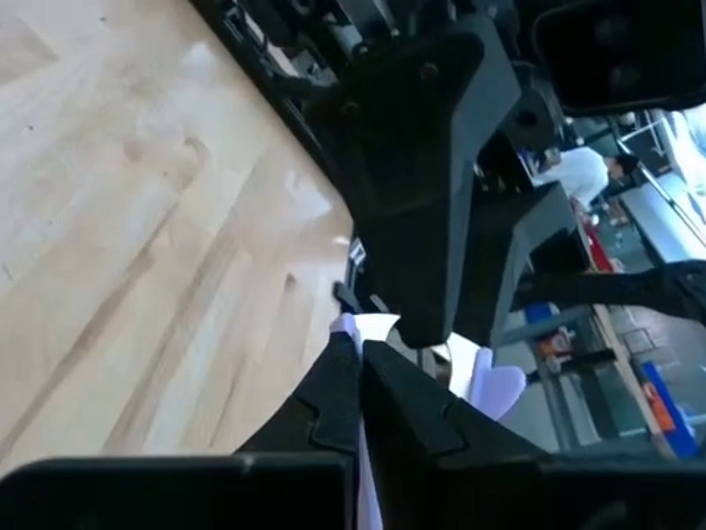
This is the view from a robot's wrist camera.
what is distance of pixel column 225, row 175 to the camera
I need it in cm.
~48.9 cm

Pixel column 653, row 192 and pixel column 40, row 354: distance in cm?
~546.3 cm

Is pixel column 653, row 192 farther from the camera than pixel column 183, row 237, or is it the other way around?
pixel column 653, row 192

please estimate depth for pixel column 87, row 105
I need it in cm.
~36.3 cm

